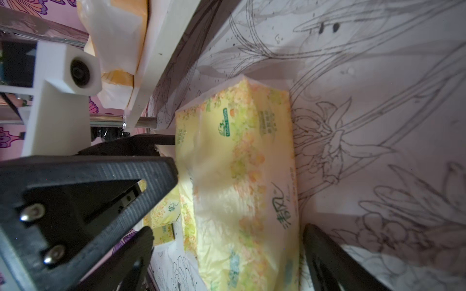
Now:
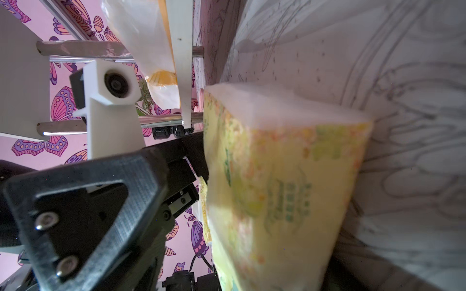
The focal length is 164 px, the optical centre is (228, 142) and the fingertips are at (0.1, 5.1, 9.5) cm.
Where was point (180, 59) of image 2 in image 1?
[153, 68]
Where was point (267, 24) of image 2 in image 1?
[229, 62]
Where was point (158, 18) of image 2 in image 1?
[138, 29]
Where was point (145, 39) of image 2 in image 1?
[117, 41]
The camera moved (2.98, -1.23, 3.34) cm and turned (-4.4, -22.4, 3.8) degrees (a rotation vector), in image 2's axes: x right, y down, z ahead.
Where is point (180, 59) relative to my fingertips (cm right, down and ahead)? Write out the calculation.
In image 1: (153, 68)
Lens distortion: small
With the camera's turn undone = (153, 68) rotated by (4.4, 22.4, -3.8) degrees = (216, 63)
Shift in x = 216 - 180 = 36 px
Pixels from centre = 216 - 228 = -12 px
Depth = (focal length * move right - pixels from centre * move ahead) / shift = (164 * 2.98 - (-12) * 3.34) / 36 = (488.72 - (-40.08)) / 36 = 528.8 / 36 = 14.7 cm
Right of the camera: about -4.4 cm
Down from the camera: about -7.0 cm
From the fingertips = (right, down, depth) - fingertips = (-4.4, -7.0, 14.7) - (0.1, 5.1, 9.5) = (-4.5, -12.1, 5.2) cm
Between the fingers? no
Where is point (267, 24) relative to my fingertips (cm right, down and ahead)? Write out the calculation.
In image 1: (229, 62)
Lens distortion: small
With the camera's turn undone = (229, 62) rotated by (4.4, 22.4, -3.8) degrees = (292, 36)
Shift in x = 292 - 267 = 25 px
Pixels from centre = 292 - 228 = 64 px
Depth = (focal length * move right - pixels from centre * move ahead) / shift = (164 * 2.98 - 64 * 3.34) / 25 = (488.72 - 213.76) / 25 = 274.96 / 25 = 11.0 cm
Right of the camera: about 2.6 cm
Down from the camera: about -7.4 cm
From the fingertips = (right, down, depth) - fingertips = (2.6, -7.4, 11.0) - (0.1, 5.1, 9.5) = (2.5, -12.5, 1.5) cm
Between the fingers? no
